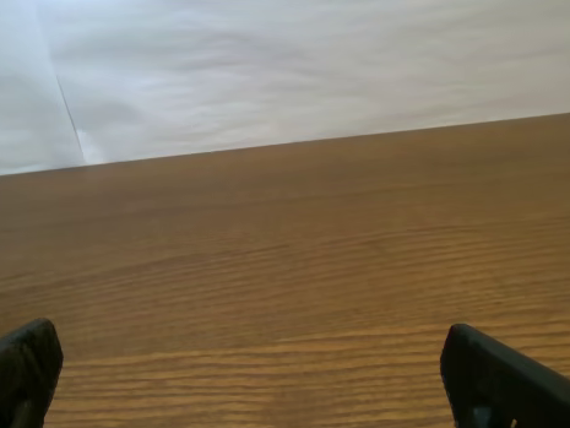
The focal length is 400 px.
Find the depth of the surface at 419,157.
57.4 centimeters
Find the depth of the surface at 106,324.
33.1 centimeters
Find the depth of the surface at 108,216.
47.8 centimeters
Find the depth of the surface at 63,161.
60.3 centimeters
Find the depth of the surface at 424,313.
33.2 centimeters
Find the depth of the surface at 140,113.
58.1 centimeters
